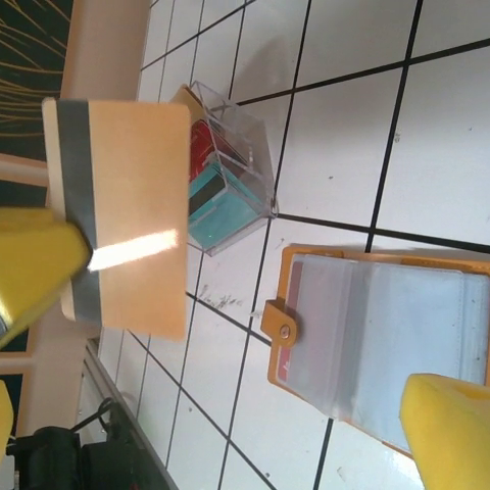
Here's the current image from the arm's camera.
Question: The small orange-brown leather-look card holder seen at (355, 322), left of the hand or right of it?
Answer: right

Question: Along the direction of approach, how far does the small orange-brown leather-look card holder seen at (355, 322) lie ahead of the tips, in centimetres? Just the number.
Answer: 11.9

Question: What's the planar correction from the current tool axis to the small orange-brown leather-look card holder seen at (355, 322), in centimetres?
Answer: 8.9 to the right, 6.7 down

